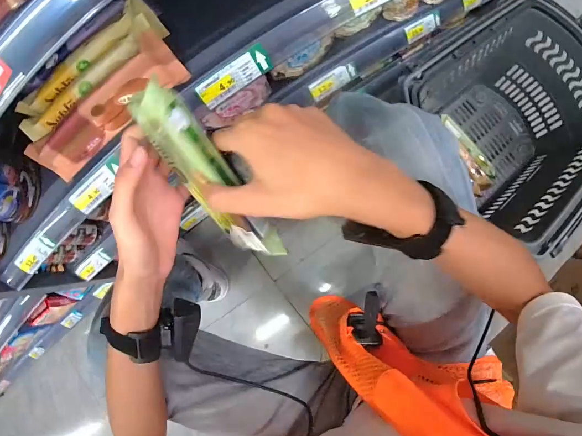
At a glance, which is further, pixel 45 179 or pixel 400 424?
pixel 45 179

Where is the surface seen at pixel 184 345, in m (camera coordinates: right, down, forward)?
(-0.116, 0.137, 0.334)

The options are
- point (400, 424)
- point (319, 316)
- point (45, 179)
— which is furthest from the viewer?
point (319, 316)

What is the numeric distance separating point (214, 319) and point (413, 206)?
70.5 cm

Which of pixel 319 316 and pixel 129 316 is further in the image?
pixel 319 316

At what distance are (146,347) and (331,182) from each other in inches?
9.17

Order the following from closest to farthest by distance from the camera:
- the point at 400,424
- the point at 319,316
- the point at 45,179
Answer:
1. the point at 400,424
2. the point at 45,179
3. the point at 319,316

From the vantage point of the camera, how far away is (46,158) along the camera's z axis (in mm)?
305

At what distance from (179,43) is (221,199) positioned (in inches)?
9.33

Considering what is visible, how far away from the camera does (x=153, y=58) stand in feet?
1.017

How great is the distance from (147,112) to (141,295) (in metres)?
0.154

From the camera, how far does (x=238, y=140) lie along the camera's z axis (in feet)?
0.815

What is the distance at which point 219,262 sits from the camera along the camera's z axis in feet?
2.808

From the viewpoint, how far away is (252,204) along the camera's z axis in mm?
248

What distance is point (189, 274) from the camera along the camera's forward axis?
0.681 m

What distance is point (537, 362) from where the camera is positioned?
20.0 cm

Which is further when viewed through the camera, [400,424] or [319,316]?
[319,316]

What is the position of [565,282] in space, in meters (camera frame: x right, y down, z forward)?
(0.700, 0.188, 0.659)

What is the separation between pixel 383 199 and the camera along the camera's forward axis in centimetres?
23.6

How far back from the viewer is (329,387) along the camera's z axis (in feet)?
1.536

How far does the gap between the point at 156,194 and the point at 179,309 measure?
0.382ft

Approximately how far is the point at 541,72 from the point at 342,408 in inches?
31.48

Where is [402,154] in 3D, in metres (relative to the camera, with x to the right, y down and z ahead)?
(0.105, -0.059, 0.306)
